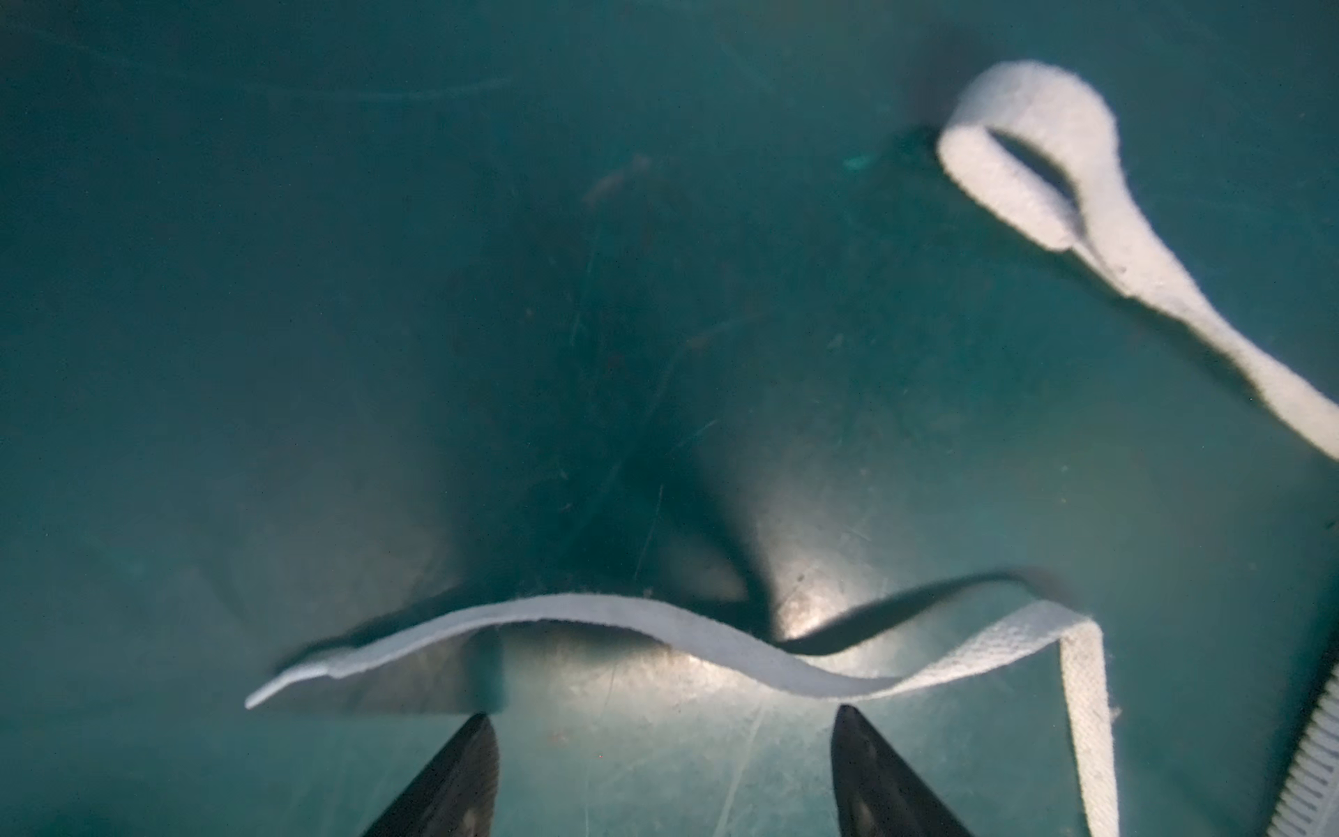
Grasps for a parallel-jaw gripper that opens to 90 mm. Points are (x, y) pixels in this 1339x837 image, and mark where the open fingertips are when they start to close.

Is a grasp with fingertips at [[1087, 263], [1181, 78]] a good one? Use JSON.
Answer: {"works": false, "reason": "slips"}

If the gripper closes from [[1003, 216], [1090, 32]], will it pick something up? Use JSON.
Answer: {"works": true}

